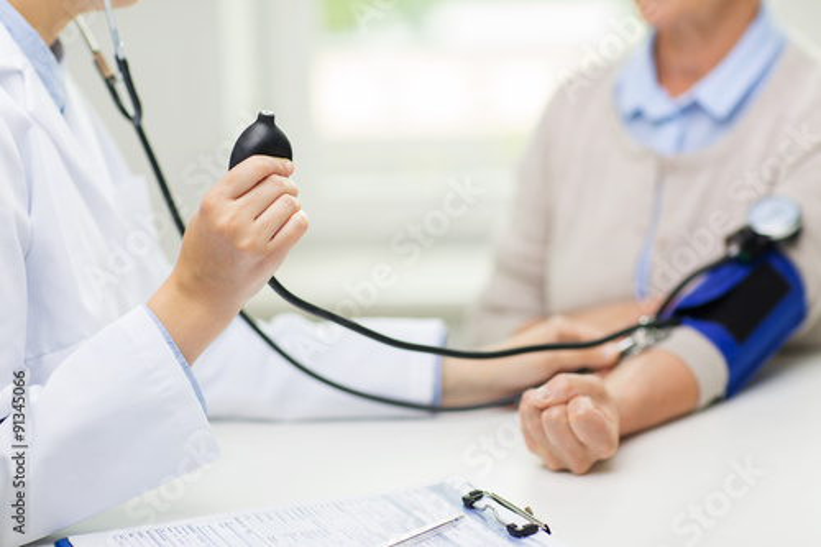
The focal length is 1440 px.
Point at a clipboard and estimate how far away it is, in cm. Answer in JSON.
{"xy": [355, 521], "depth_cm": 91.8}
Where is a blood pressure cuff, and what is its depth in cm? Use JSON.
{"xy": [746, 312], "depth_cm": 120.7}
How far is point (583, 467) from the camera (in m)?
1.03
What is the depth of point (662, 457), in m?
1.08
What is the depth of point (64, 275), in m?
0.96
